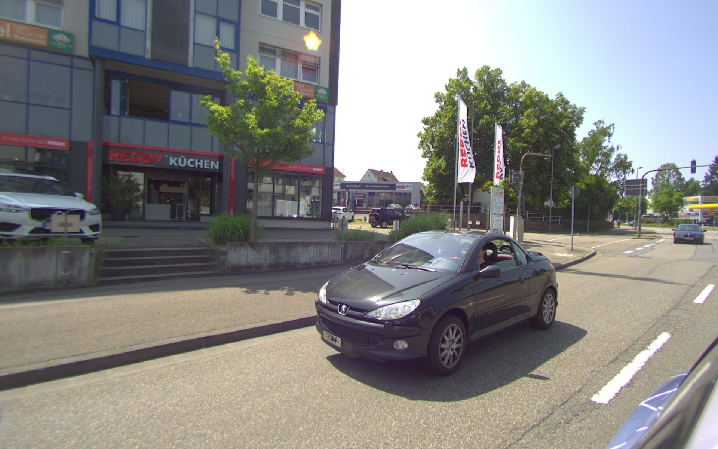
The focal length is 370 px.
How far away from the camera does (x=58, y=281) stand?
22.6ft

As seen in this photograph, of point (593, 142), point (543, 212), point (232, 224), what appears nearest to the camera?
point (232, 224)

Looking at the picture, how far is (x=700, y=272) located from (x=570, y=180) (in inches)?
1584

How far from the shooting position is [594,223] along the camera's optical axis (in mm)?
47617

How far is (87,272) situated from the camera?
282 inches

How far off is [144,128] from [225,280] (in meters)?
13.8

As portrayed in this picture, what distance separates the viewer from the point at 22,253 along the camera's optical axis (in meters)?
6.56

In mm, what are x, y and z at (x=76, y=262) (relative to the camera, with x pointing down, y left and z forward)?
(779, 5260, 7043)

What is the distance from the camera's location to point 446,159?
159 feet

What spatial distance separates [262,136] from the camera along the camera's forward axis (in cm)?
870

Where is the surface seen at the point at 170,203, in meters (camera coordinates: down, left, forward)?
(-0.98, 11.33, 22.94)

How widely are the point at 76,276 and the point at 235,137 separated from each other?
433 centimetres

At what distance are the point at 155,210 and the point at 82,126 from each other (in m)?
6.73

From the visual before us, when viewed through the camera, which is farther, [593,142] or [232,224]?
[593,142]

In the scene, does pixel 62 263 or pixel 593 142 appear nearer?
pixel 62 263

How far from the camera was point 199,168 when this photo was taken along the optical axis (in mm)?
19202

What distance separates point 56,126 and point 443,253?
18715 mm

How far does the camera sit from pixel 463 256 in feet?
15.3

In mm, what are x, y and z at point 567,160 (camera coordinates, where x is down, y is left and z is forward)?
(-7166, -26615, 46325)

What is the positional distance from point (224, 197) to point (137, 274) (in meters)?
11.1

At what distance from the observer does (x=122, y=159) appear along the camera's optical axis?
693 inches

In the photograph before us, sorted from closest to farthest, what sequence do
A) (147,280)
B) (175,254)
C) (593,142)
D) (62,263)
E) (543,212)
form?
(62,263) < (147,280) < (175,254) < (543,212) < (593,142)
